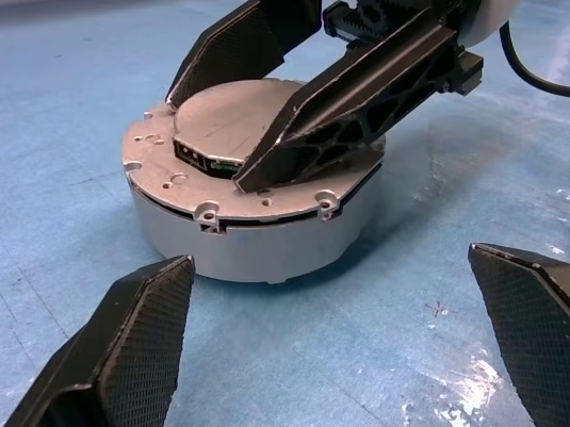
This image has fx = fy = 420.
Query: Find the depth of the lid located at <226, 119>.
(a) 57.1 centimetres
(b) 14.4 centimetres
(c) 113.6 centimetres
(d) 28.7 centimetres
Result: b
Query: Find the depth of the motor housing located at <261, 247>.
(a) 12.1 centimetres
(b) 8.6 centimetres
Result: a
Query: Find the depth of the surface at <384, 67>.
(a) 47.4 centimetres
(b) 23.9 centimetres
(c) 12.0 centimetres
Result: c
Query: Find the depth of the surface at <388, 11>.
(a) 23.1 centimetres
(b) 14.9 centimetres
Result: b
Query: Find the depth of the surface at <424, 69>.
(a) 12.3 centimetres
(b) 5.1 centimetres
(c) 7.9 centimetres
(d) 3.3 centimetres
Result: a
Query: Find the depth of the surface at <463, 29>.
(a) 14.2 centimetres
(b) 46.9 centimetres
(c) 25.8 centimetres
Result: a
